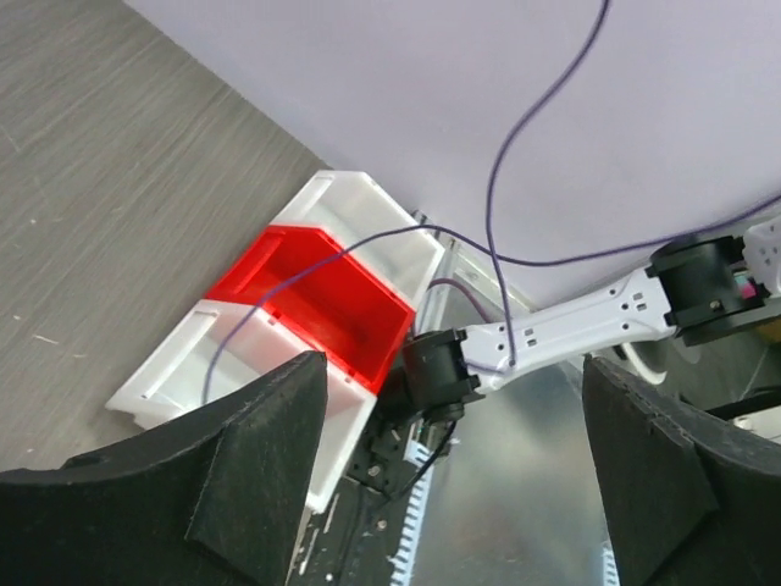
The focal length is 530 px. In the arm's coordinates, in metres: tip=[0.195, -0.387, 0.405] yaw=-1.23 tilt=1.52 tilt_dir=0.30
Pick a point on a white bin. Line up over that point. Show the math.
White bin: at (186, 353)
Spot straight below the gripper: (102, 555)
Offset right in the image ≈ -0.001 m
Offset up in the image ≈ 0.148 m
Image right, in the arm's axes = (cos(yaw), sin(yaw)) = (cos(-1.23), sin(-1.23)) = (0.334, -0.942)
Image up, in the arm's axes = (-sin(yaw), cos(yaw)) = (0.942, 0.334)
Move = offset right × image right + offset up × image up = -0.001 × (0.334, -0.942) + 0.148 × (0.942, 0.334) = (0.139, 0.050) m
Goal = tip + move = (0.195, -0.387) + (0.139, 0.050) = (0.334, -0.337) m
Distance to move = √(0.139² + 0.050²) = 0.148 m
Lined up to begin with (within 0.02 m)? 0.148 ≥ 0.02, so no
